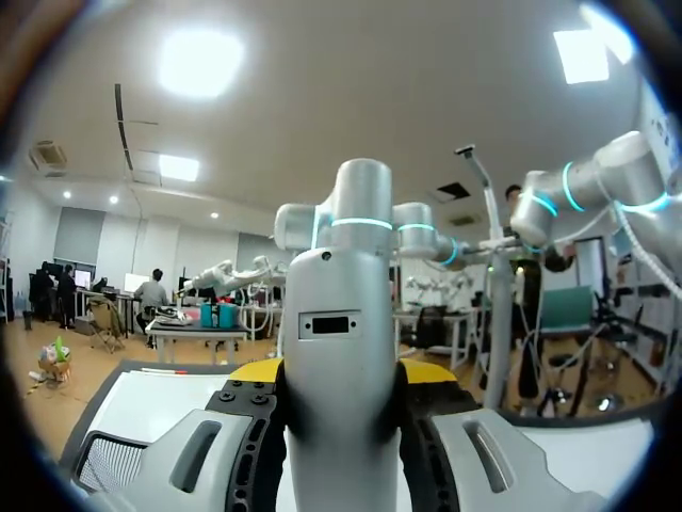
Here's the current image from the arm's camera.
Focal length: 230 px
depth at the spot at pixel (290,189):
10.8 feet
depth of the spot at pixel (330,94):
5.1 feet
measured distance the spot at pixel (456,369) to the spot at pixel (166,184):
16.9 feet
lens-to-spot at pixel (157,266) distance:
11.5 feet
